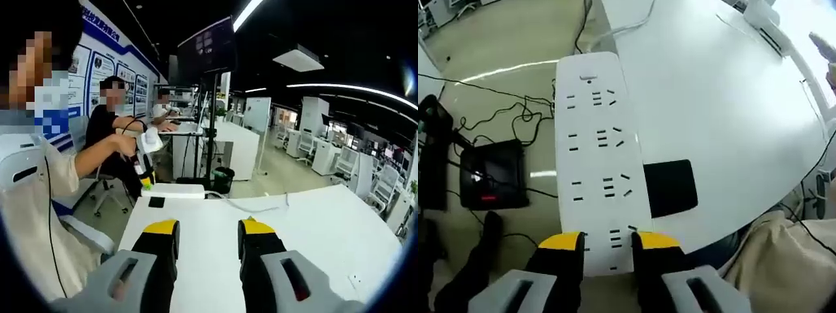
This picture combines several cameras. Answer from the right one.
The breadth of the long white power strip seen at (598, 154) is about 7.2 cm.
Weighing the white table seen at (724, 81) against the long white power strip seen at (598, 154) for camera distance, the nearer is the long white power strip.
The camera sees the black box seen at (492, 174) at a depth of 76.8 cm.
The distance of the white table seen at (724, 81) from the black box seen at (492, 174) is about 100.5 cm.
